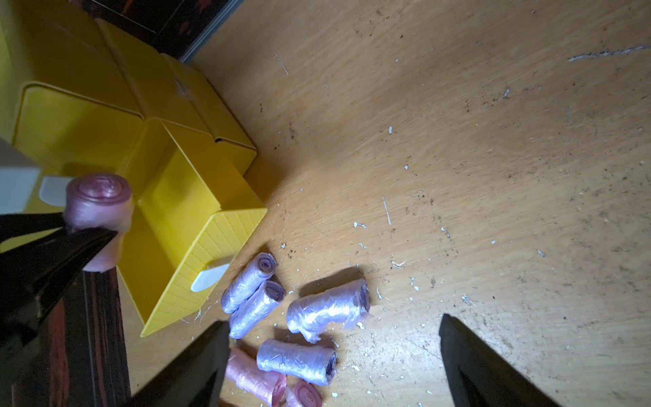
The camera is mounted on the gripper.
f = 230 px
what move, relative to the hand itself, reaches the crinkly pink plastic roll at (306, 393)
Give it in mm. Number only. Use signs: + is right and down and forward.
-32, 249, 96
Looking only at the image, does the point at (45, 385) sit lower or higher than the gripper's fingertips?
lower
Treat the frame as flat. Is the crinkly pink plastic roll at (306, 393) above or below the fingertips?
below
